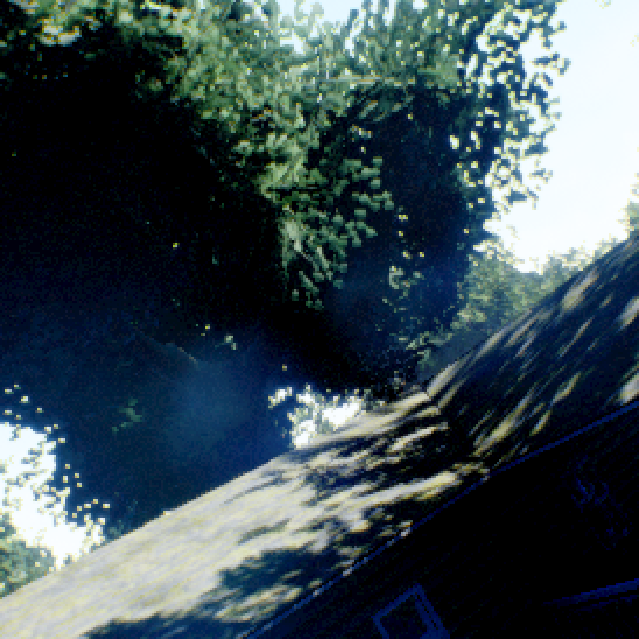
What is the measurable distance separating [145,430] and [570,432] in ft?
61.9

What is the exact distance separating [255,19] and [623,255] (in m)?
12.4

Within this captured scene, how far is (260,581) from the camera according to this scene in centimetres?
983

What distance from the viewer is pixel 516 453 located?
10.9 metres

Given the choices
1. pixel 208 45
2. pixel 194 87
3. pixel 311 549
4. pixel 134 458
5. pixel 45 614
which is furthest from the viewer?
pixel 134 458

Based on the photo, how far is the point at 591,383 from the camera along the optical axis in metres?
10.6

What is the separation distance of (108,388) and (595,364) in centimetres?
1925

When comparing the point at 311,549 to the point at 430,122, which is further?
the point at 430,122

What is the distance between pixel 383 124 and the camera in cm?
2283

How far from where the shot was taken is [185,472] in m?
25.5

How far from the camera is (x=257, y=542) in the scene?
37.8 feet

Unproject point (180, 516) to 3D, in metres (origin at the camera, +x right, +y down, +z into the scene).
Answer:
(-2.77, 3.97, 14.73)

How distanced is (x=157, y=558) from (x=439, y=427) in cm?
599

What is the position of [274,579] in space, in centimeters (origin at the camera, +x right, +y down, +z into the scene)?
(-60, 347, 975)

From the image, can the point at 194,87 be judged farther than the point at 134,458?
No

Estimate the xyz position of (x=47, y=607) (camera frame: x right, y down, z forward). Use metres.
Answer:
(-4.36, 4.65, 11.77)

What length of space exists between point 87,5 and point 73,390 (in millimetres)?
11928

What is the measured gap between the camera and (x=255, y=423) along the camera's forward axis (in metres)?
26.3

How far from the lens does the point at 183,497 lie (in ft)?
86.0

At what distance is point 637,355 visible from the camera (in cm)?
1005

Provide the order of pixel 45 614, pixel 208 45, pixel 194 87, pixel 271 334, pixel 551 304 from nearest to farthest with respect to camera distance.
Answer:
pixel 45 614 → pixel 551 304 → pixel 208 45 → pixel 194 87 → pixel 271 334

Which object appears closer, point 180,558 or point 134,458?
point 180,558

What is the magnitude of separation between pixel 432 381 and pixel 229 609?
1109 cm
